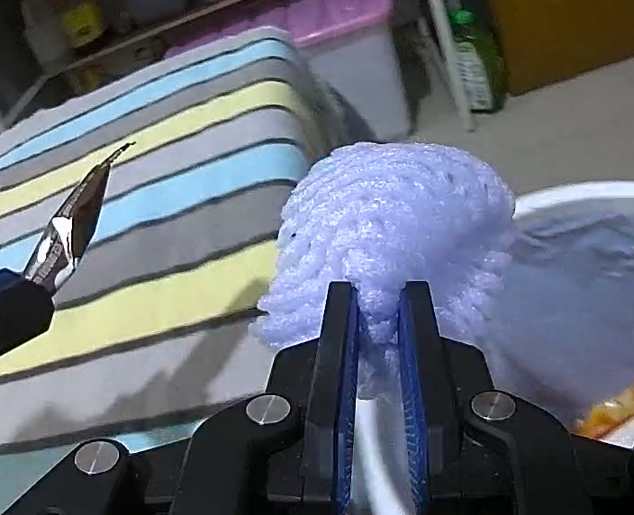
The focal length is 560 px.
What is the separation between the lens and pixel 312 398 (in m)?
0.09

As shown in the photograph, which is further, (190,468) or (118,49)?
(118,49)

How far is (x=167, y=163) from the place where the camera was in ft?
1.36

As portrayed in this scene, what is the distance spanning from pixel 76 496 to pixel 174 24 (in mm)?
1330

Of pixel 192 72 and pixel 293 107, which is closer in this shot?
pixel 293 107

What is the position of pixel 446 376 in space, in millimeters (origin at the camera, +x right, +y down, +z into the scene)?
(21, 20, 88)

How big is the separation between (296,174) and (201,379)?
0.521 feet

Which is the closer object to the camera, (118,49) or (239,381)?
(239,381)

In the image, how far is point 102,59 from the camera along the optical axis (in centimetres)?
134.2

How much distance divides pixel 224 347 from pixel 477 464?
7.88 inches

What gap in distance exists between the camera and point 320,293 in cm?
13.0

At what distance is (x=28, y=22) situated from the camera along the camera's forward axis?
119.0 cm

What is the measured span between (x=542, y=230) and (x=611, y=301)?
0.08 meters

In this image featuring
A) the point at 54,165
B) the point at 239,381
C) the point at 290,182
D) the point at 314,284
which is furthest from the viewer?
the point at 54,165

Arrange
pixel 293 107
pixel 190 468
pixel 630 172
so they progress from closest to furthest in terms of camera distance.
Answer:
pixel 190 468, pixel 293 107, pixel 630 172

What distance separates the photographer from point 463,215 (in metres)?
0.12

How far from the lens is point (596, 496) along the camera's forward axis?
0.217 feet

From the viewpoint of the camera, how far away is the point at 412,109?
1306mm

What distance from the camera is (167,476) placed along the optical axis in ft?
0.25

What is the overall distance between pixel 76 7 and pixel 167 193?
1.12 m

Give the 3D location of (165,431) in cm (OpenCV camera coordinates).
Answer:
(-6.9, 8.0, 23.7)

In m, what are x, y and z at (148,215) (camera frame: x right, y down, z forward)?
(-0.117, -0.026, 0.371)
